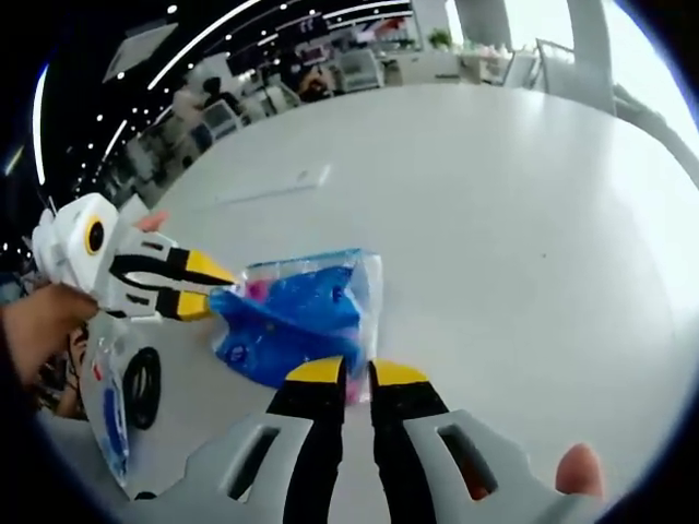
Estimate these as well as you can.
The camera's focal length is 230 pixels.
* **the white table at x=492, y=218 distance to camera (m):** 0.192
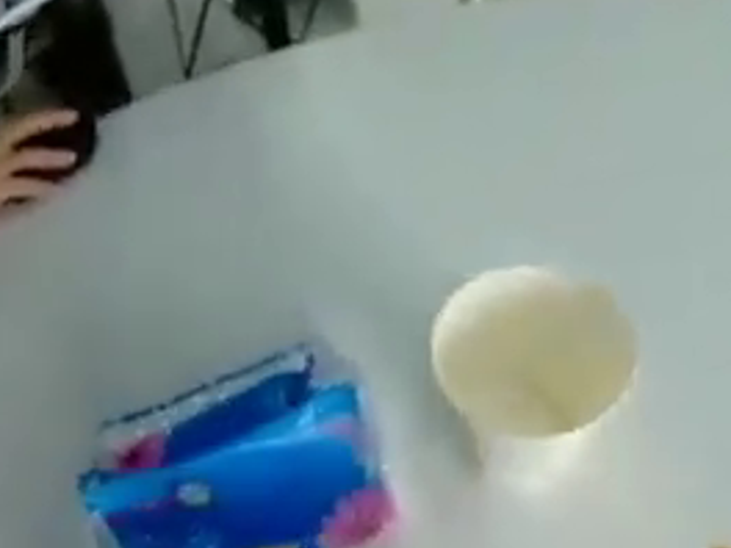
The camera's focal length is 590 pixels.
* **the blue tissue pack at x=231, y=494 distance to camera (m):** 0.236
